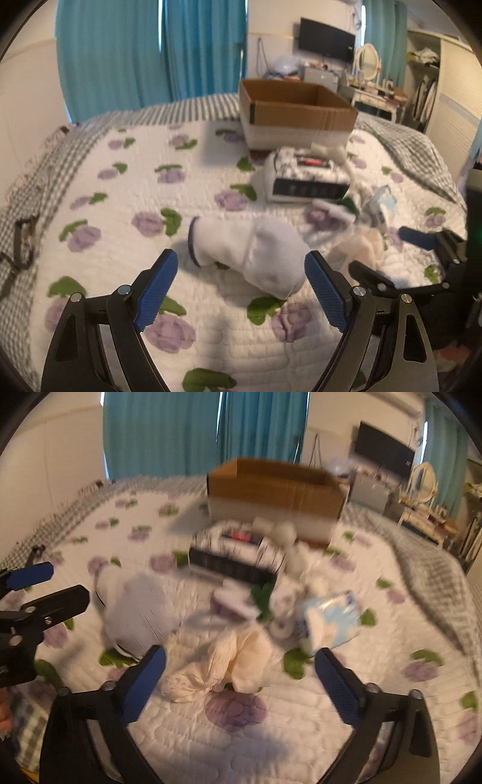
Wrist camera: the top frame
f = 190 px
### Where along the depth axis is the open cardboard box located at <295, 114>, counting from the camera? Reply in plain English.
The depth is 26.9 cm.

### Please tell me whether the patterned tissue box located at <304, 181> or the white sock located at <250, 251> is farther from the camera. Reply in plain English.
The patterned tissue box is further.

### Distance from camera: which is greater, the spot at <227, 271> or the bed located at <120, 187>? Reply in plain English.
the bed located at <120, 187>

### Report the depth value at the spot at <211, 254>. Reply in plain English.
It's roughly 17.4 cm from the lens.

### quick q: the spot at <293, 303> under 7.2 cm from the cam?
no

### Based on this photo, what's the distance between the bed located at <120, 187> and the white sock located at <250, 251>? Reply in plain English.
About 24.5 cm.

